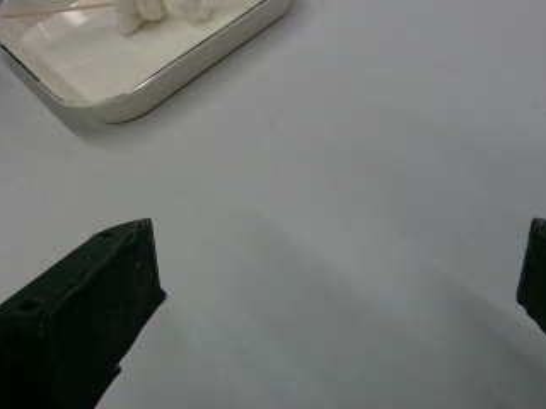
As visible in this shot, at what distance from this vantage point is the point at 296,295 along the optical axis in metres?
0.12

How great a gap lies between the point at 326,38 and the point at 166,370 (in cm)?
17.3

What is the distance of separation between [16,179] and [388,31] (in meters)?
0.20

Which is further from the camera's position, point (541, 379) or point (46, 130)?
point (46, 130)

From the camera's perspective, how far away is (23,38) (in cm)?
24.7

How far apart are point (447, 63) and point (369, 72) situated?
1.46 inches

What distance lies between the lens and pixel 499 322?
0.346 feet

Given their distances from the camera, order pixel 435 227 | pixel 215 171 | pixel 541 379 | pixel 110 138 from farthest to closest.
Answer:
pixel 110 138 > pixel 215 171 > pixel 435 227 > pixel 541 379

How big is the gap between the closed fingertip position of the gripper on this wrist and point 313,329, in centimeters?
3.4

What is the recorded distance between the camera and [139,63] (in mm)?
209

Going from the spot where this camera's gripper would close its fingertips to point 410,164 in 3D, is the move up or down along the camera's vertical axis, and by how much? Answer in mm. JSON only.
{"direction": "up", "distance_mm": 22}

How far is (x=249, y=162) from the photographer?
0.16 metres

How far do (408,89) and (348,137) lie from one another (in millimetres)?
39

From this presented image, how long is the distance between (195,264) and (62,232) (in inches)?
2.44

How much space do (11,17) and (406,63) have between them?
0.24 m

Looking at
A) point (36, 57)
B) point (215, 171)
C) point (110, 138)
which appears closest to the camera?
point (215, 171)

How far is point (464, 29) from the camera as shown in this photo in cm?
18.0

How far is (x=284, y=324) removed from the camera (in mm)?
119

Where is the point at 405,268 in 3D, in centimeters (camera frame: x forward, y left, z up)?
(12.1, -4.4, -2.1)

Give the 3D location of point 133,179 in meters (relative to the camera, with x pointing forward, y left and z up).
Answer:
(0.166, 0.060, 0.011)

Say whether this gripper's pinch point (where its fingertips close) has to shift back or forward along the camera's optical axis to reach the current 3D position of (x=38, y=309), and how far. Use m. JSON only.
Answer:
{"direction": "back", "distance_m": 0.054}

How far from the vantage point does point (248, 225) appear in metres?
0.14

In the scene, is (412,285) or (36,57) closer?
(412,285)

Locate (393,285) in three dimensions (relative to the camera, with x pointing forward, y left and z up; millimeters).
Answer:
(118, -40, -27)

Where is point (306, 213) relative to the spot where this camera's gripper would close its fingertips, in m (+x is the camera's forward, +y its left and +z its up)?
(0.029, 0.005, 0.003)

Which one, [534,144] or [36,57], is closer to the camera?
[534,144]

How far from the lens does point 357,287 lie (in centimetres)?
12.1
